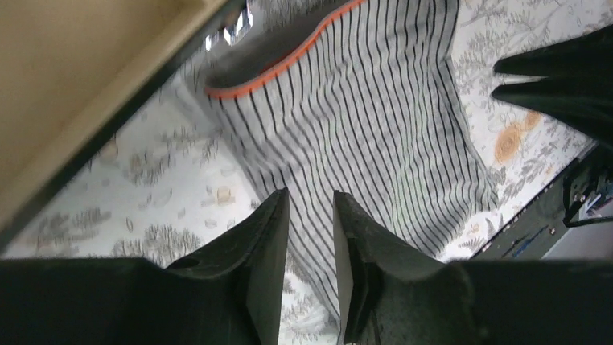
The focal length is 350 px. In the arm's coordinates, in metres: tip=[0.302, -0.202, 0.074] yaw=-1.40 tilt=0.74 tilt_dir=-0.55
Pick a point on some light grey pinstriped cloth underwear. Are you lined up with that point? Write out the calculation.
Light grey pinstriped cloth underwear: at (341, 120)
Going straight down, the gripper lands at: (259, 159)
Offset right in the picture ≈ 0.054 m
Offset up in the picture ≈ 0.017 m
Picture right, in the arm's axes = (cos(yaw), sin(yaw)) = (cos(-1.40), sin(-1.40)) = (0.170, -0.985)
Picture up, in the arm's axes = (-sin(yaw), cos(yaw)) = (0.985, 0.170)
Move = offset right * picture right + offset up * picture up = 0.054 * (0.170, -0.985) + 0.017 * (0.985, 0.170) = (0.026, -0.050) m
New position = tip + move = (0.302, -0.202) + (0.026, -0.050) = (0.328, -0.252) m
Distance to move = sqrt(0.026^2 + (-0.050)^2) = 0.056 m
Lined up (within 0.02 m)? 0.056 >= 0.02, so no
